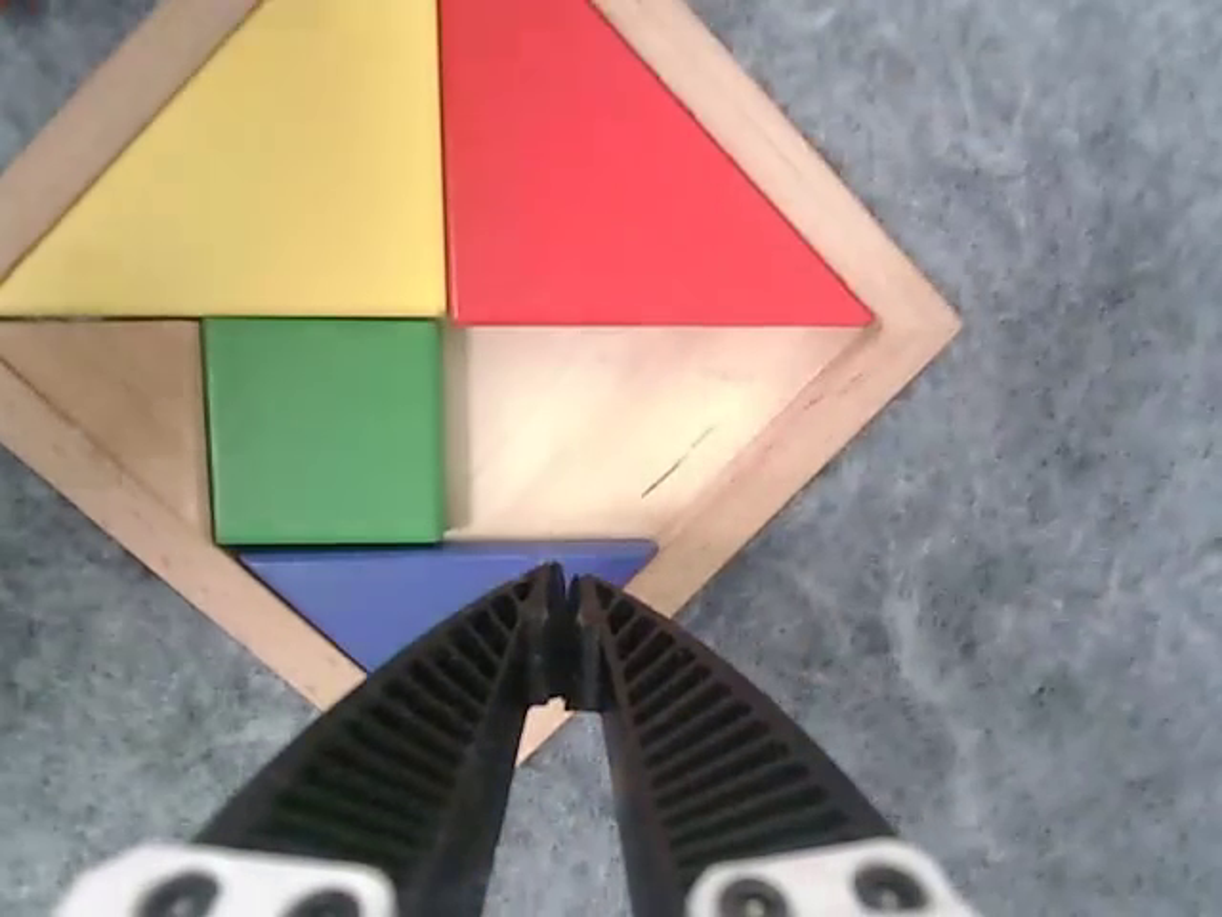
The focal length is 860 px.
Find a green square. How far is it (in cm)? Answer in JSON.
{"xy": [321, 430], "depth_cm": 13.8}
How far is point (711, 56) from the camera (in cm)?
13.3
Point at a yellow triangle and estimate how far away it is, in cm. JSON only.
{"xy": [289, 190], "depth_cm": 13.1}
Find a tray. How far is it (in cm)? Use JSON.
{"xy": [915, 329], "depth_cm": 14.3}
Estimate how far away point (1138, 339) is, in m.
0.157
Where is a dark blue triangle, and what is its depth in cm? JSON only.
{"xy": [413, 583], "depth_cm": 14.4}
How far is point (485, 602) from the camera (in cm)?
11.7
